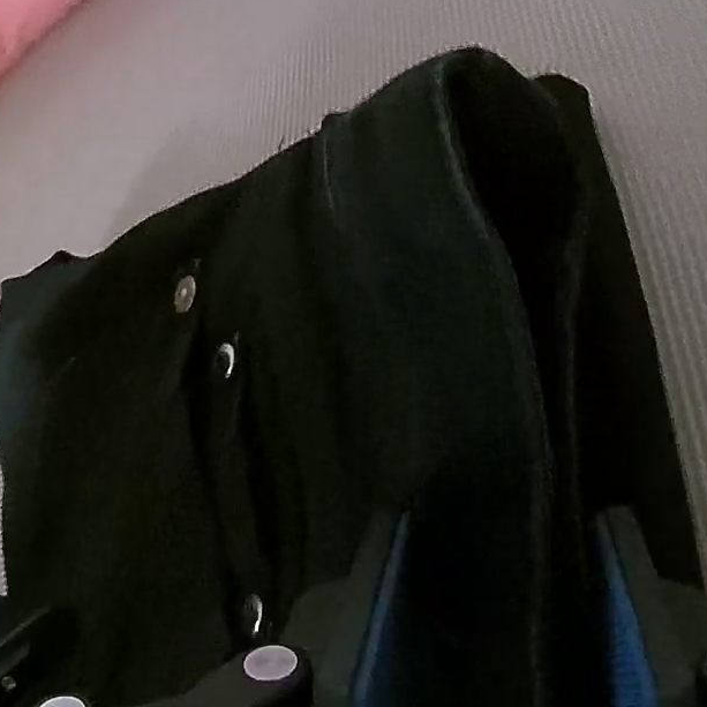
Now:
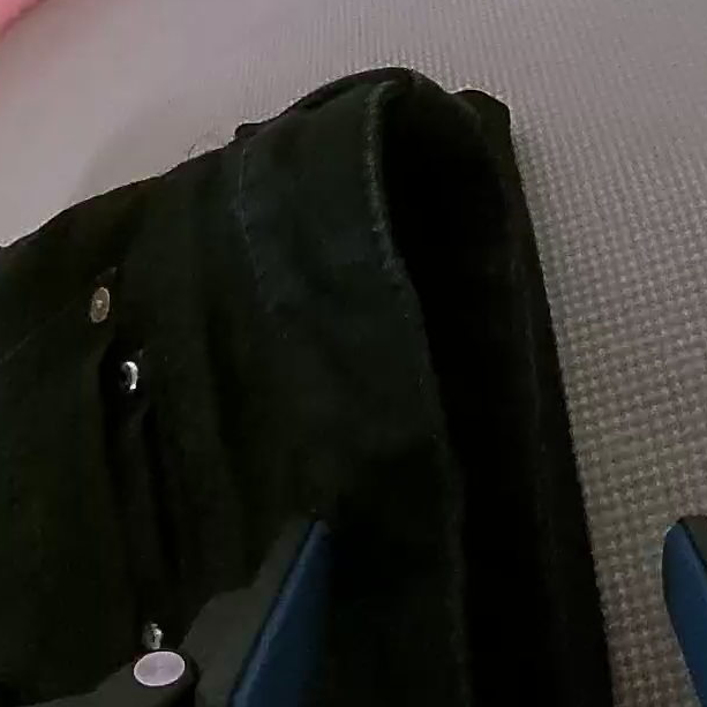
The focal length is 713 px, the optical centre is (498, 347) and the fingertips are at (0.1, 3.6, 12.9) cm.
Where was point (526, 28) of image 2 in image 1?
[595, 12]
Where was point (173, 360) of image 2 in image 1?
[264, 349]
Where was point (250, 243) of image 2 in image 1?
[343, 230]
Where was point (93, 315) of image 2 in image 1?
[178, 304]
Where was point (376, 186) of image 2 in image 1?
[460, 169]
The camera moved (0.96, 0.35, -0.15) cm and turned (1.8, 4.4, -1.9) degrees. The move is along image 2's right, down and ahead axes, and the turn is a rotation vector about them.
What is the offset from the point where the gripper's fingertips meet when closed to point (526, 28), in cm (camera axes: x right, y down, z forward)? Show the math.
Same point in image 1: (595, 12)
Lens distortion: too large to triangulate
Depth by eye: about 22.5 cm
Right of the camera: about 1.0 cm
Down from the camera: about -10.9 cm
From the fingertips = (right, down, depth) - fingertips = (1.0, -10.9, 22.5) - (0.1, 3.6, 12.9) = (0.9, -14.5, 9.6) cm
Is that point where the fingertips would close? no
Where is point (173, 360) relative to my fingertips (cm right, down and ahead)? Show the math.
Same point in image 1: (264, 349)
Lens distortion: too large to triangulate
Depth by eye: about 15.4 cm
Right of the camera: about -7.6 cm
Down from the camera: about 0.3 cm
From the fingertips = (right, down, depth) - fingertips = (-7.6, 0.3, 15.4) - (0.1, 3.6, 12.9) = (-7.7, -3.3, 2.5) cm
Is that point where the fingertips would close? no
